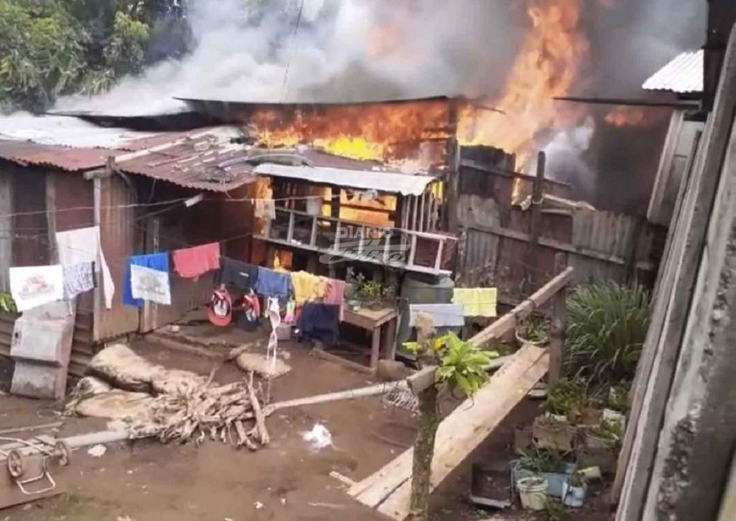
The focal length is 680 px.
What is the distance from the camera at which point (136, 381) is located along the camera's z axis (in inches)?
527

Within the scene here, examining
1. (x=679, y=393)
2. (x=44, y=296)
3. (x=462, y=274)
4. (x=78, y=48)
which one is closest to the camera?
(x=679, y=393)

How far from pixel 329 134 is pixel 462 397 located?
361 inches

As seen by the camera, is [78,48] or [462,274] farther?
[78,48]

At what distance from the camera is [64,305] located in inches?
576

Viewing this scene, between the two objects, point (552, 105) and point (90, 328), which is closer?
point (90, 328)

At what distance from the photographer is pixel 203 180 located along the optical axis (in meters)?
14.5

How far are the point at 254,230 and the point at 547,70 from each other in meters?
10.5

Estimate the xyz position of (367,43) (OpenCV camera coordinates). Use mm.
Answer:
(-11, -7424, 23375)

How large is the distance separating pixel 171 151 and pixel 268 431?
769 cm

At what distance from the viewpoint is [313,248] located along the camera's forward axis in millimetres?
15734

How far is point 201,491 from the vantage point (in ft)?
32.8

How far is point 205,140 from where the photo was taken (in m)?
17.9

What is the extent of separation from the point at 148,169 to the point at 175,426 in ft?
19.4

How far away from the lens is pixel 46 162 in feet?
45.6

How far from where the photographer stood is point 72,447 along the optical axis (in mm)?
9930

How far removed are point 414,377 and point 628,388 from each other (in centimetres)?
520

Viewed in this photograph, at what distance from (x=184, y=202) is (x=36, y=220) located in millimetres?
3263

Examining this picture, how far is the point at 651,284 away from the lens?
43.4ft

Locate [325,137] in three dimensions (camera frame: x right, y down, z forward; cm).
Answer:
(-114, -334, 1856)

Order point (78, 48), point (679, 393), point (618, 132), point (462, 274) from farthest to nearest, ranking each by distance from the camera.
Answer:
point (78, 48) > point (618, 132) > point (462, 274) > point (679, 393)

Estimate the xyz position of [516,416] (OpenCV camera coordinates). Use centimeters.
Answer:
(236, 248, 1082)

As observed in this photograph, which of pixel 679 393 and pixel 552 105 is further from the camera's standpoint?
pixel 552 105
